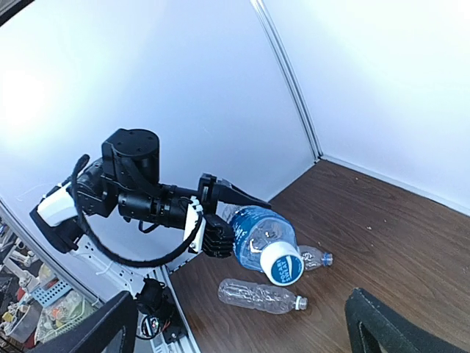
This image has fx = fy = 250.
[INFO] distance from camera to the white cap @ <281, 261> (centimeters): 17.7
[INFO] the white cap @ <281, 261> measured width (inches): 1.2
